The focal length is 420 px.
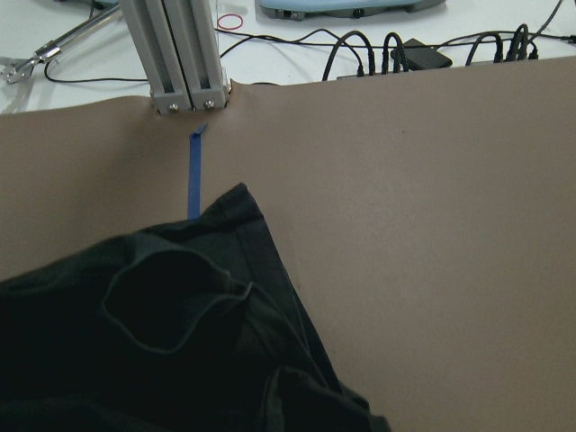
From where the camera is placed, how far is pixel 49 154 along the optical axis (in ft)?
1.212

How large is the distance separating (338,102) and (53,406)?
0.321 m

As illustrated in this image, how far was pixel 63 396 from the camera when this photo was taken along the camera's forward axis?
0.234m

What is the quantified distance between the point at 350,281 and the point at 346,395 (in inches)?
3.01

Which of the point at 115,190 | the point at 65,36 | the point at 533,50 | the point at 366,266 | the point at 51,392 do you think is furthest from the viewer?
the point at 65,36

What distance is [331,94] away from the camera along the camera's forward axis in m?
0.399

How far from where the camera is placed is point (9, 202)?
34.2 cm

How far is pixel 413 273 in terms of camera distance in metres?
0.296

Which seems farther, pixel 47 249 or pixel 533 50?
pixel 533 50

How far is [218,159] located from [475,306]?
9.09 inches

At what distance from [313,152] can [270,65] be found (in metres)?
0.285

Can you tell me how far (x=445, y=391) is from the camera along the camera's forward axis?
0.252 m

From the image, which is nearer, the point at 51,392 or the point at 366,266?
the point at 51,392

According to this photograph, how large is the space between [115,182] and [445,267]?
270 millimetres

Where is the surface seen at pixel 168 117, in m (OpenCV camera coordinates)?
(-0.112, -0.090, 0.387)

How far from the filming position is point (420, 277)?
0.294 metres

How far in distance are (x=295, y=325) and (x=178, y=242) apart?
10.7 cm

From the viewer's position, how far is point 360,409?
225 mm

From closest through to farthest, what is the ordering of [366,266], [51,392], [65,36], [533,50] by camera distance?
[51,392]
[366,266]
[533,50]
[65,36]

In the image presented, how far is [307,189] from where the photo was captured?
0.340m

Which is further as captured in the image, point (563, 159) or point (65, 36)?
point (65, 36)

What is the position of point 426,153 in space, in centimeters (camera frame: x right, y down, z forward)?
(11.7, -5.2, 35.6)

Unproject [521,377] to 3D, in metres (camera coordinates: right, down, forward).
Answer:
(0.143, 0.100, 0.255)
